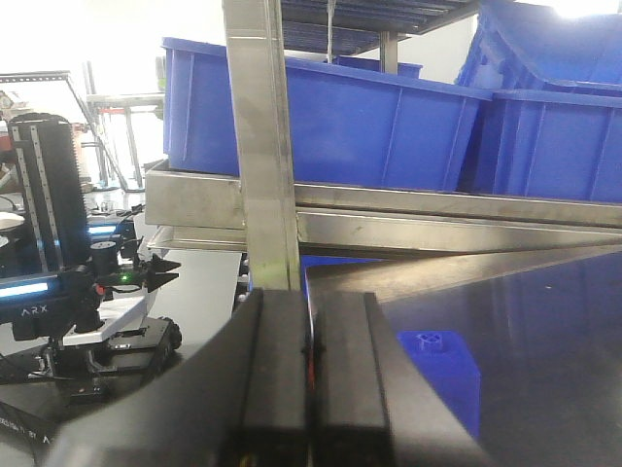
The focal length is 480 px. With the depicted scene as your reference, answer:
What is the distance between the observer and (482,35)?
82.5 centimetres

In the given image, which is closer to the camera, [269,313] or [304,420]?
[304,420]

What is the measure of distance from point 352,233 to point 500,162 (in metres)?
0.255

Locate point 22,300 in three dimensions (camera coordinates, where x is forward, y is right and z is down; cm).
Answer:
(117.0, -67.6, 21.5)

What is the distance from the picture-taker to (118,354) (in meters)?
1.532

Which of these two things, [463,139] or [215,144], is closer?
[215,144]

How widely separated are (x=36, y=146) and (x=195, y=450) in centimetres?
125.9

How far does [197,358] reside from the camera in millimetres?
82

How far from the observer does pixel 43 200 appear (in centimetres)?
118.2

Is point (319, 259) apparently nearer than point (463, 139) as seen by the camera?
Yes

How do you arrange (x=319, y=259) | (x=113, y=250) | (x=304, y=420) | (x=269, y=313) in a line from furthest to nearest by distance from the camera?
(x=113, y=250) → (x=319, y=259) → (x=269, y=313) → (x=304, y=420)

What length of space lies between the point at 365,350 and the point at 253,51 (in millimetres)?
487

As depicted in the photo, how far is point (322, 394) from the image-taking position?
0.076 meters

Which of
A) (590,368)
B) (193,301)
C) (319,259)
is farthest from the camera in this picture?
(193,301)

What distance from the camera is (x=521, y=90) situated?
645 mm

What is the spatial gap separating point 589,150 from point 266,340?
0.720 meters

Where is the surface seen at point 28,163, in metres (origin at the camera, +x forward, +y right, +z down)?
(1.153, -0.652, -0.114)

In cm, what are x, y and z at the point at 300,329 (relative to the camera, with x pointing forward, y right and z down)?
(9.3, 0.0, 2.3)

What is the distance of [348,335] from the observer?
9.2 centimetres

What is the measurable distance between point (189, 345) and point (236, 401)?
6.599 ft

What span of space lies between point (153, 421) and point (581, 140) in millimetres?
740

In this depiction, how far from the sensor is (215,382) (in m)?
0.075

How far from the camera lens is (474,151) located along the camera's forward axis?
760 mm
